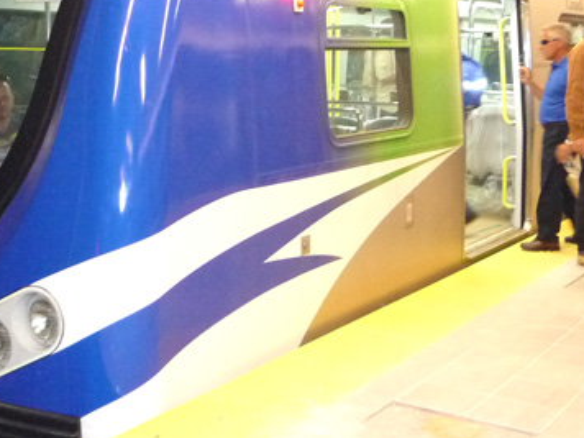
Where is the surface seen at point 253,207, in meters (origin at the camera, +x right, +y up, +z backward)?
(-0.15, 0.04, -3.83)

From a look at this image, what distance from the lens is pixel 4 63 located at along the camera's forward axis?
371 centimetres

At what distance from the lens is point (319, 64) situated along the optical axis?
167 inches

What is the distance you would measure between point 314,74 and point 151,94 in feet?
3.55

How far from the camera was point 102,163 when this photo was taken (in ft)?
10.5

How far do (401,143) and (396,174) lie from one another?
173mm

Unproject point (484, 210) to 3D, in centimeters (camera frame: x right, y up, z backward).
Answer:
(151, 7, -789)

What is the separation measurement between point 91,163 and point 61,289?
426 millimetres

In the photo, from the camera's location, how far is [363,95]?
197 inches

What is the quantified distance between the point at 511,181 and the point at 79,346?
527 centimetres

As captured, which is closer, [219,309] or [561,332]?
[219,309]

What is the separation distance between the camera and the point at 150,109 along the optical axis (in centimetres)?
330

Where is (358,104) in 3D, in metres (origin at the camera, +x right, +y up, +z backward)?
(0.33, 0.57, -4.93)

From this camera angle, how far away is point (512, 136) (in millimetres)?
7844

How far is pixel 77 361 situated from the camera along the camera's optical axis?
128 inches

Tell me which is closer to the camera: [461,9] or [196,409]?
[196,409]

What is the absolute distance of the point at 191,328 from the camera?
355 centimetres

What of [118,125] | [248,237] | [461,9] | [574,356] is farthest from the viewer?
[461,9]

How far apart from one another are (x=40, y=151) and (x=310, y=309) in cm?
152

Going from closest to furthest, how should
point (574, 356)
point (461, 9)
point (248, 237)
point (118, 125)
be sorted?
1. point (118, 125)
2. point (248, 237)
3. point (574, 356)
4. point (461, 9)

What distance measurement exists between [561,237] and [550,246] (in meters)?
0.69

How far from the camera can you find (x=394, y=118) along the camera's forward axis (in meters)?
5.12

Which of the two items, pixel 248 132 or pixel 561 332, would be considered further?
pixel 561 332
